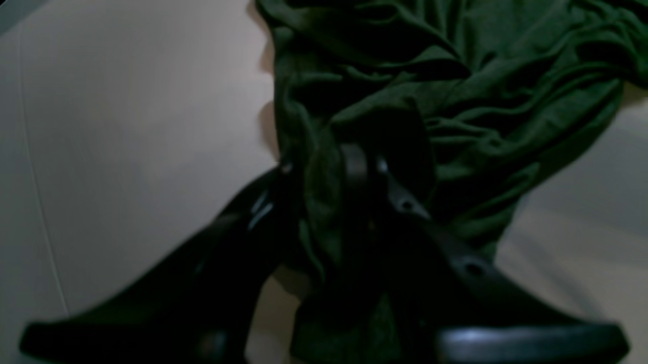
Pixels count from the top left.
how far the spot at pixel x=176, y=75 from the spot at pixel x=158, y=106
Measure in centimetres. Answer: 3.1
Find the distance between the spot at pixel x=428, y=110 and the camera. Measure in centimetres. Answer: 15.4
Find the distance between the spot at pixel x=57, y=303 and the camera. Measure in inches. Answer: 6.4
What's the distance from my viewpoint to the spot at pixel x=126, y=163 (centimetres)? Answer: 19.3
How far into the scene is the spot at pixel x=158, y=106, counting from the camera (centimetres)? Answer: 20.9
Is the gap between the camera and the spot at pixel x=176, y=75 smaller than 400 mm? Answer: Yes
